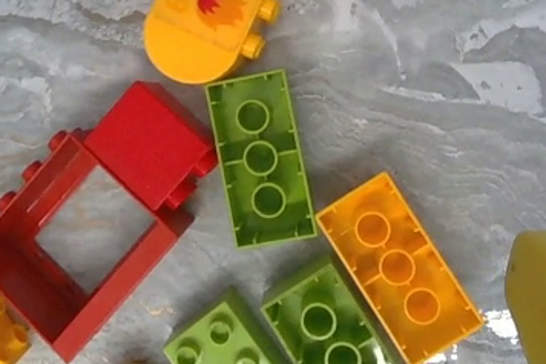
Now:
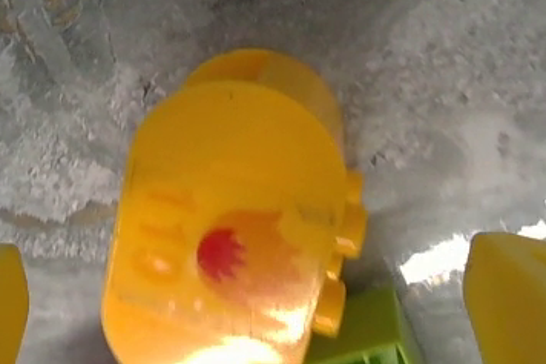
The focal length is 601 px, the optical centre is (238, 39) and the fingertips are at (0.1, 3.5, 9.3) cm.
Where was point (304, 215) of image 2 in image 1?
out of view
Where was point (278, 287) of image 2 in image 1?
[231, 21]
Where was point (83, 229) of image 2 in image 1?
[127, 26]
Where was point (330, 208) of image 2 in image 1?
out of view
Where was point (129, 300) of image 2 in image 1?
[160, 19]
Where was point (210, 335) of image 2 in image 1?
[195, 40]
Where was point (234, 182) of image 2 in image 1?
out of view
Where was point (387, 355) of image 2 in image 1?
[275, 76]
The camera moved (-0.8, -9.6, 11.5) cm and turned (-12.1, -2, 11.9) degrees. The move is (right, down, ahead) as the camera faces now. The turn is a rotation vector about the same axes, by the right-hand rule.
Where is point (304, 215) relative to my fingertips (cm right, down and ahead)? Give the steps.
In image 1: out of view, so can't triangulate
Depth ≈ 10.0 cm
Right of the camera = (x - centre x) · depth / focal length = (304 - 238) · 10.0 / 601 = 1.1 cm
Down from the camera = (y - centre y) · depth / focal length = (215 - 39) · 10.0 / 601 = 2.9 cm
From the fingertips = (right, down, depth) - fingertips = (1.1, 2.9, 10.0) - (0.1, 3.5, 9.3) = (1.0, -0.6, 0.7) cm
Would closing now pinch that exact spot? maybe
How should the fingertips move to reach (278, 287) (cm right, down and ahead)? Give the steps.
In image 1: (231, 21)
Lens distortion: small
Corrected for the turn = (231, 21) rotated by (12.1, 2, -11.9) degrees = (235, -108)
Disparity in y = -108 - 287 = -395 px
Pixels from centre = -108 - 39 = -147 px
Depth = (focal length · move down - pixels from centre · move ahead) / disparity = (601 · (-9.6) - (-147) · 11.5) / (-395) = (-5769.6 - (-1690.5)) / (-395) = -4079.1 / (-395) = 10.3 cm
Right of the camera = (x - centre x) · depth / focal length = (278 - 238) · 10.3 / 601 = 0.7 cm
Down from the camera = (y - centre y) · depth / focal length = (287 - 39) · 10.3 / 601 = 4.3 cm
From the fingertips = (right, down, depth) - fingertips = (0.7, 4.3, 10.3) - (0.1, 3.5, 9.3) = (0.6, 0.8, 1.0) cm
Would closing now pinch that exact spot? maybe
